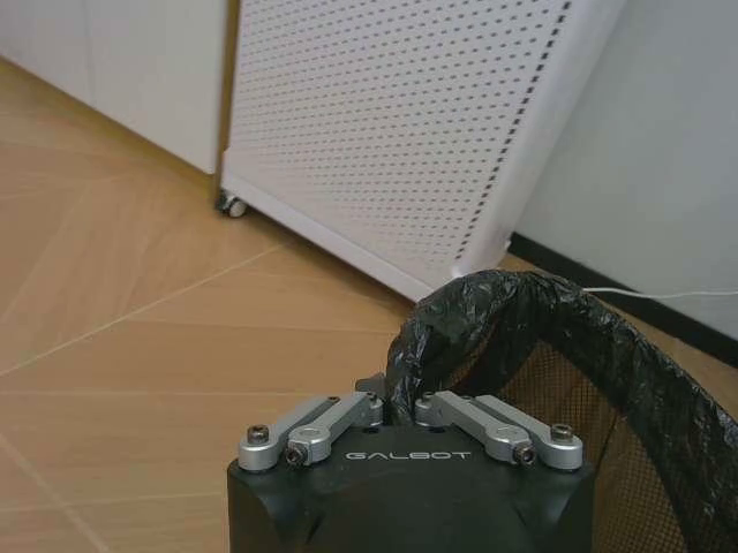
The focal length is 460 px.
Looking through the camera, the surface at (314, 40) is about 713 mm away.
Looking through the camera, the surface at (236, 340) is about 696 mm away.
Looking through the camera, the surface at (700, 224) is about 945 mm away.
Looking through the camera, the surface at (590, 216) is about 1053 mm away.
